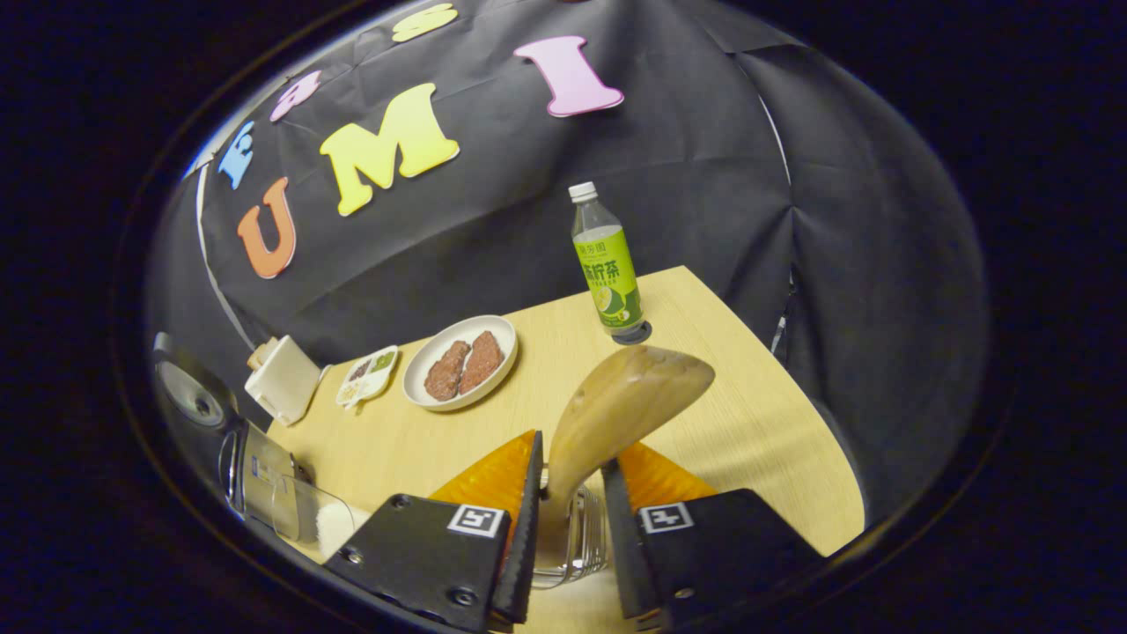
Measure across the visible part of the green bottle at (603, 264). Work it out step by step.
Physical span ~ 5.7 cm
Edges: (583, 271), (631, 256)
Span in the image = sqrt((631 - 583)**2 + (271 - 256)**2) = 50 px
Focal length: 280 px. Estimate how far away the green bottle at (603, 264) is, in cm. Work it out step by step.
Depth = focal length * physical span / span in the image = 280 * 5.7 / 50 = 31.9 cm
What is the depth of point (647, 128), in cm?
43.4
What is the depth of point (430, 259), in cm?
57.5
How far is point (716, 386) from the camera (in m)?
0.242
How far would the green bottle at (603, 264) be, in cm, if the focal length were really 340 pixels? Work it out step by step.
Depth = focal length * physical span / span in the image = 340 * 5.7 / 50 = 38.8 cm
